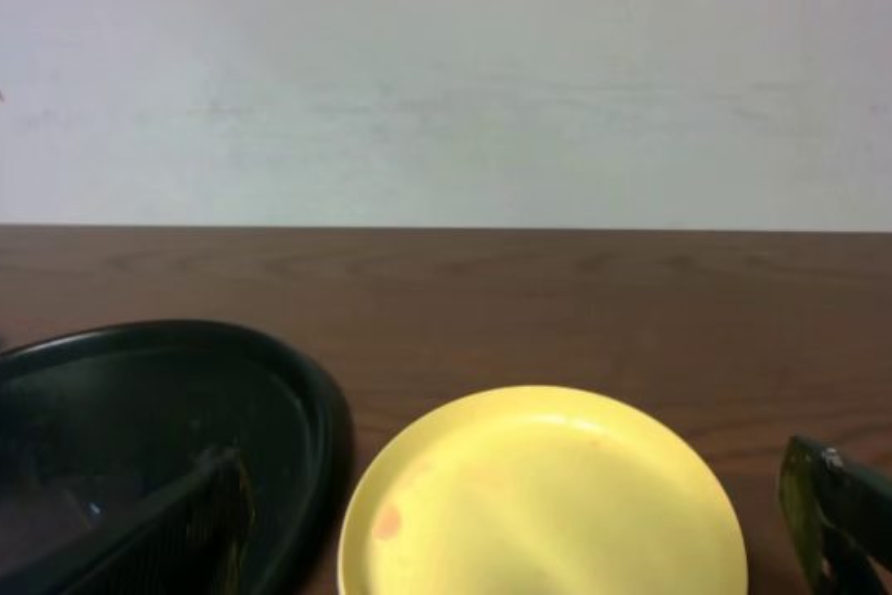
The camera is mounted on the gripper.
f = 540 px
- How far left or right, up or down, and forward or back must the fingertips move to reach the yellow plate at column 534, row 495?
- right by 18 mm, down by 151 mm, forward by 151 mm
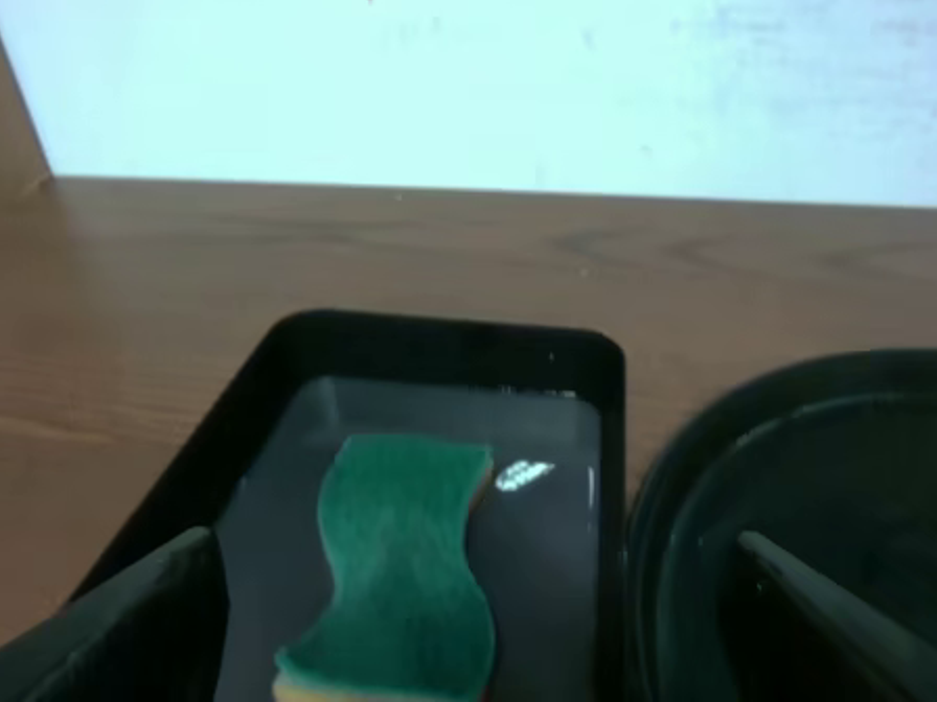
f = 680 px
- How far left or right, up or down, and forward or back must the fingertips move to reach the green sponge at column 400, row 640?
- left by 24 mm, down by 122 mm, forward by 87 mm
